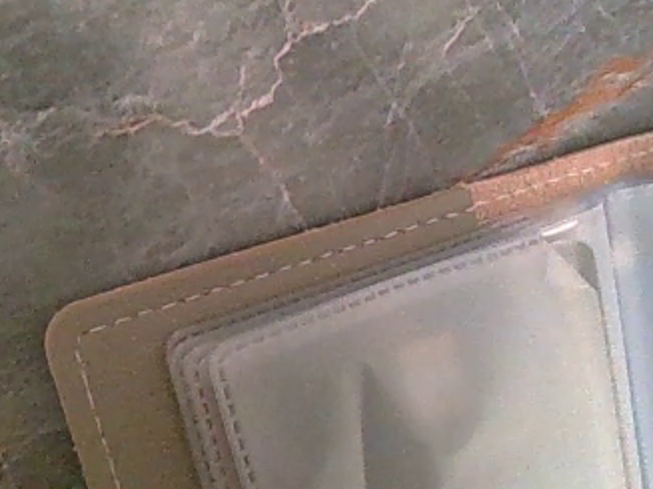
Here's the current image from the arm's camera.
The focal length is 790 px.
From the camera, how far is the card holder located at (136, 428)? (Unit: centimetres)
9.9 cm

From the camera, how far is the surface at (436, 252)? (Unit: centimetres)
11.1 cm

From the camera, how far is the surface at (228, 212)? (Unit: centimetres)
9.9 cm

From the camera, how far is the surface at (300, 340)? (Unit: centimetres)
10.4 cm

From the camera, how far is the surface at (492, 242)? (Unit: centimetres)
11.2 cm

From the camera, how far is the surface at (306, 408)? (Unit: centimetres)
10.6 cm

